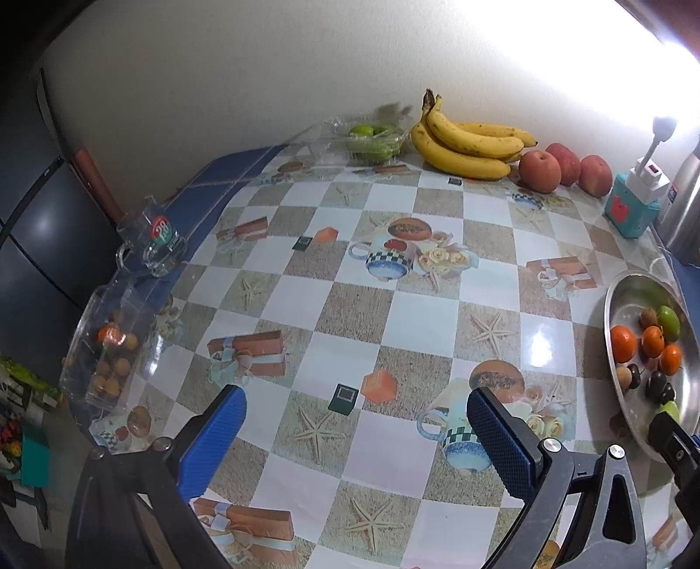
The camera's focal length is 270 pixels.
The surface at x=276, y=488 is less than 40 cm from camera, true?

Yes.

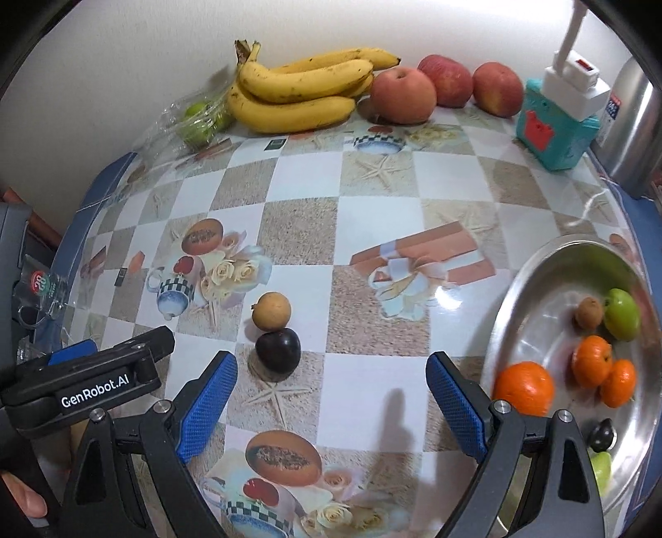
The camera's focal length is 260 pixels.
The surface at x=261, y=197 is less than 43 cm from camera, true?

Yes.

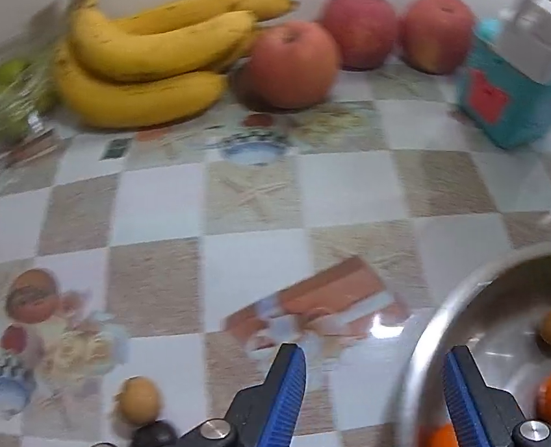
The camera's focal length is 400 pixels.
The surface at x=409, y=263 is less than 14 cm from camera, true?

No.

